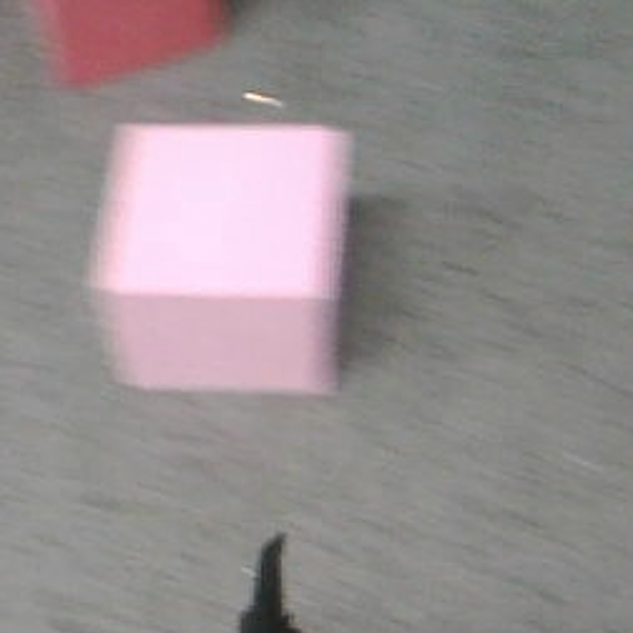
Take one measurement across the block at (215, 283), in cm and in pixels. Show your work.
True size ≈ 8.0 cm
Edge pixels: (212, 388), (222, 126)
Apparent size = √((222 - 212)² + (388 - 126)²) = 262 px
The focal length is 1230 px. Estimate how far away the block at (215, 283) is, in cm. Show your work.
Distance from the camera = focal length × true size / apparent size = 1230 × 8.0 / 262 = 37.6 cm
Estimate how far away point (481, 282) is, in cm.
40.8
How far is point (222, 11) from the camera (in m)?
0.476
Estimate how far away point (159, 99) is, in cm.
45.7
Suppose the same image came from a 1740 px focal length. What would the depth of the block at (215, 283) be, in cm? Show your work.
Distance from the camera = focal length × true size / apparent size = 1740 × 8.0 / 262 = 53.1 cm
